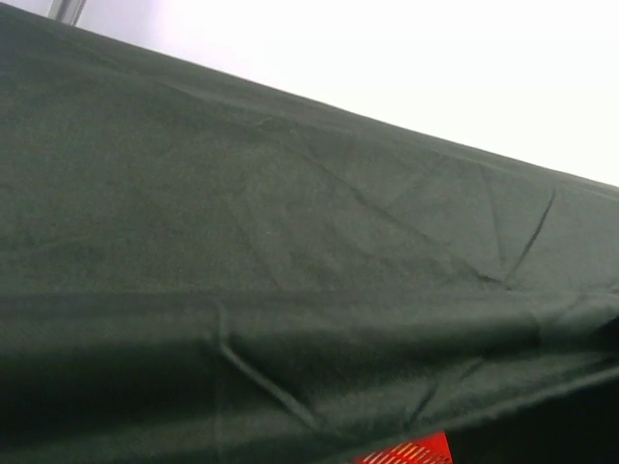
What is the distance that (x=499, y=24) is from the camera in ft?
2.117

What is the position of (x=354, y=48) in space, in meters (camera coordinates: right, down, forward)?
(0.074, -0.313, 0.637)

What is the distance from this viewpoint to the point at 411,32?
63.9 cm

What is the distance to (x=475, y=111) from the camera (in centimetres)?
65.7

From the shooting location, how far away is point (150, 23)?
0.608 metres

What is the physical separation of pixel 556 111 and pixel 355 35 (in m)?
0.380

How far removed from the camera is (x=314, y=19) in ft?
2.058

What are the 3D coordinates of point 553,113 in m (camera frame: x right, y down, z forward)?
(0.430, -0.213, 0.664)

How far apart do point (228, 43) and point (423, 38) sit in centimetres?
32.9

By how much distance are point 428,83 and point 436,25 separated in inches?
3.82

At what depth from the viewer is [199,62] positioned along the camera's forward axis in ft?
2.068

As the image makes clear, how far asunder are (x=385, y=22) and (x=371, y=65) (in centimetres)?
7.3

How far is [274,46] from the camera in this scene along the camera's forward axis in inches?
24.84

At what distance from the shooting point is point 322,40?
0.633 m

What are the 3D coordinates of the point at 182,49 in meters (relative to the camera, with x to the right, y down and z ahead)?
(-0.214, -0.307, 0.628)

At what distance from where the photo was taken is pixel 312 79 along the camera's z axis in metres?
0.640
